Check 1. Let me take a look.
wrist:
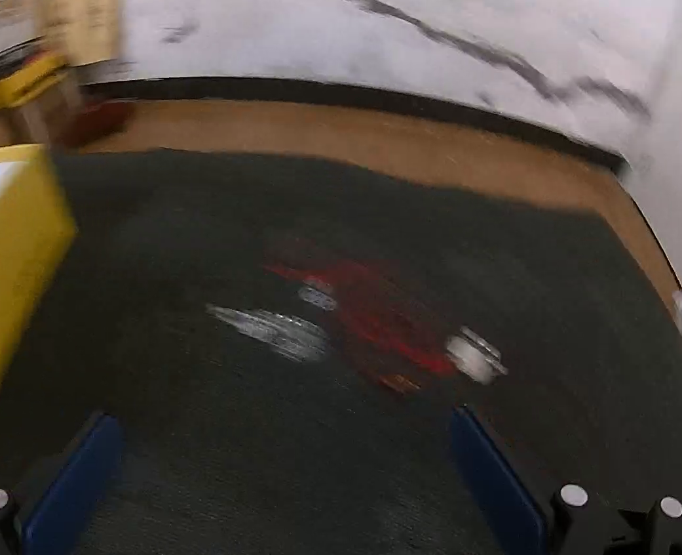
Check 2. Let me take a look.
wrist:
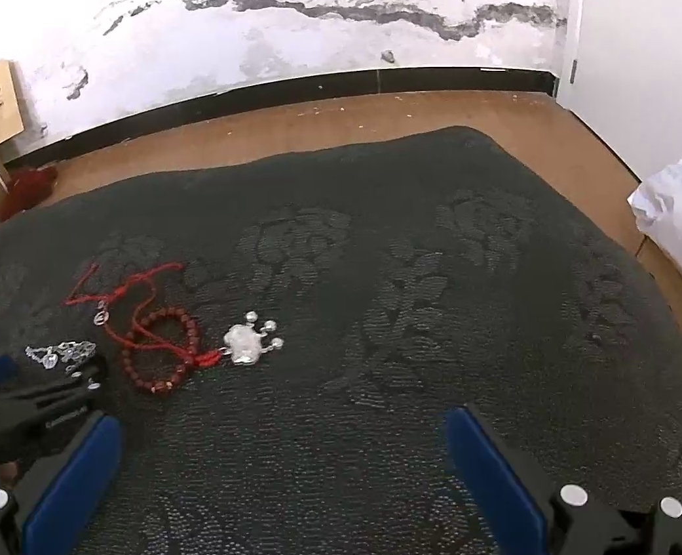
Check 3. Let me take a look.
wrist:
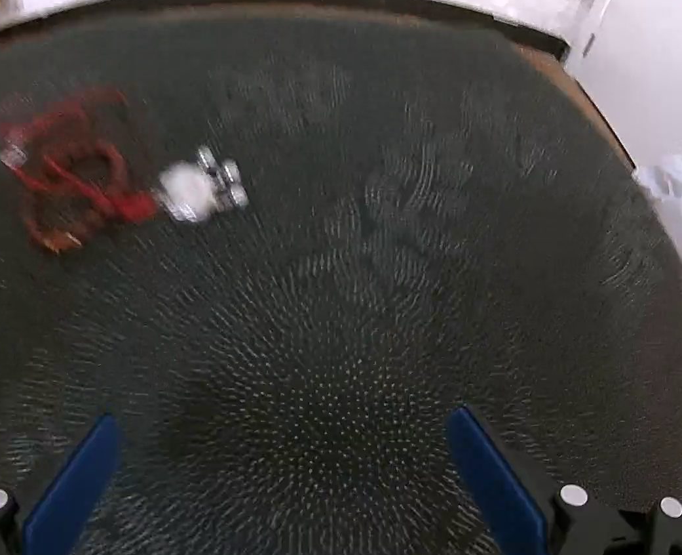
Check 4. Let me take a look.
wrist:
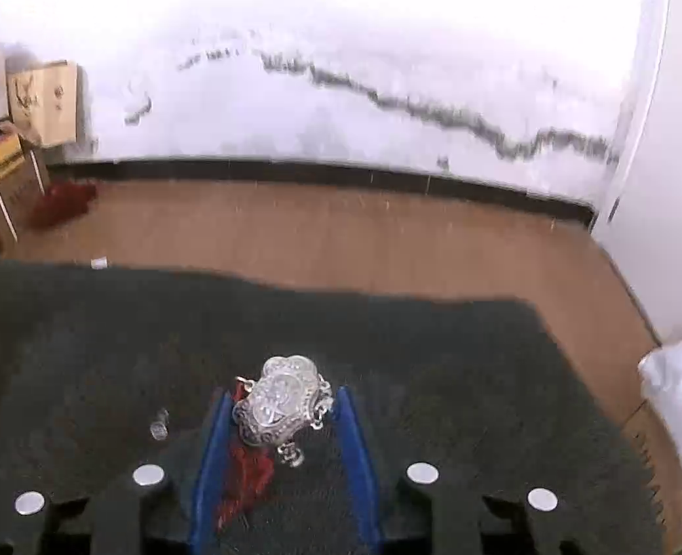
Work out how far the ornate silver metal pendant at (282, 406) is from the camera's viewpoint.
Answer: About 11.5 cm.
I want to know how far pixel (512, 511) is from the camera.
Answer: About 7.1 cm.
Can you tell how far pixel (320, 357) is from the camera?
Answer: About 36.6 cm.
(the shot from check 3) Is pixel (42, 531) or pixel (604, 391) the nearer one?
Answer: Pixel (42, 531).
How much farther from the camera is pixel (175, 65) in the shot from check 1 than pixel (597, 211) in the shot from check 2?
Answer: 38.1 cm.
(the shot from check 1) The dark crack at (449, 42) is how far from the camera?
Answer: About 127.2 cm.
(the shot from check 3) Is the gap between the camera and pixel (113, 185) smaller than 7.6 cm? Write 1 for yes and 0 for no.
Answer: 0
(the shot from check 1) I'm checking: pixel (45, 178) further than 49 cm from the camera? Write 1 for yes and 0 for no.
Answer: 0
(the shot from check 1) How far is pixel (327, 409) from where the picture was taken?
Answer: About 26.6 cm.
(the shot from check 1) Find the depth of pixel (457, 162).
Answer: About 133.7 cm.
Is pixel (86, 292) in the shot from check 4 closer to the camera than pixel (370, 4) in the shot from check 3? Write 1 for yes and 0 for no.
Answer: 1
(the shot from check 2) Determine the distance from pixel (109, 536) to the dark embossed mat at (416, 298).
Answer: About 25.1 cm.
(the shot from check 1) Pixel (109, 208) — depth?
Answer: About 37.6 cm.
